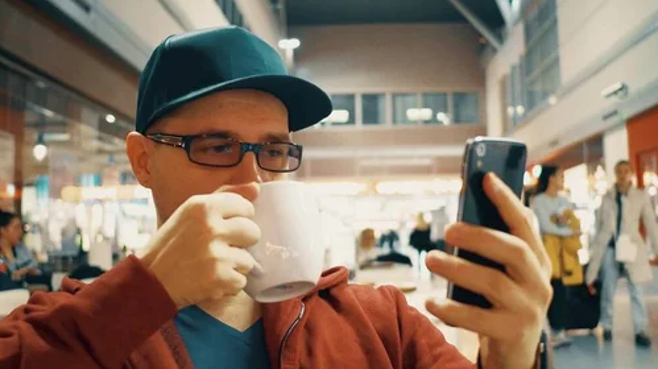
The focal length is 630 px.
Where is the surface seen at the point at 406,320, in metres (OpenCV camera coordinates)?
(0.16, 0.28, 1.31)

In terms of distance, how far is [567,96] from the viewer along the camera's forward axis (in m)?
14.0

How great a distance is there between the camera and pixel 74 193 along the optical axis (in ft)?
28.7

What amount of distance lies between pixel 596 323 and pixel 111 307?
5.92 m

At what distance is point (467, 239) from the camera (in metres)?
0.73

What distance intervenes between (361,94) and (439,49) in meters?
3.13

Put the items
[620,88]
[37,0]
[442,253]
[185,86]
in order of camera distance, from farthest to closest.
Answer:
[620,88], [37,0], [185,86], [442,253]

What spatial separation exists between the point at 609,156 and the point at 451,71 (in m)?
10.6

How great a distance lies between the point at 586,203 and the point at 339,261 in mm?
8775

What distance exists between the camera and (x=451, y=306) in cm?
76

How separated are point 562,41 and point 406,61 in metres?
8.43

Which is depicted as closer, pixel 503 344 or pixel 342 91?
pixel 503 344

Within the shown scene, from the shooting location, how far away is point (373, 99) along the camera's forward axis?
72.9ft

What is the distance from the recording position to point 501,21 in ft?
69.3

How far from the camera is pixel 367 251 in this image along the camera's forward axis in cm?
658

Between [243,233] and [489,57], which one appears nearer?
[243,233]

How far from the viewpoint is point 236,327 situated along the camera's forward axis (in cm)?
120

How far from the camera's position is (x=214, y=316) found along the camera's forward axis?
1186mm

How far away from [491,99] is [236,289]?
2142 cm

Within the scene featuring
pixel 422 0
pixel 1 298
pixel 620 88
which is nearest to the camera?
pixel 1 298

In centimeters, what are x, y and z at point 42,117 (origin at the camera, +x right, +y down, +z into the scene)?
(-354, -82, 781)

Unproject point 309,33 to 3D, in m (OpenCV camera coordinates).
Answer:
(-0.69, -5.30, 22.07)

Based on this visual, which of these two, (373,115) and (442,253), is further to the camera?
(373,115)
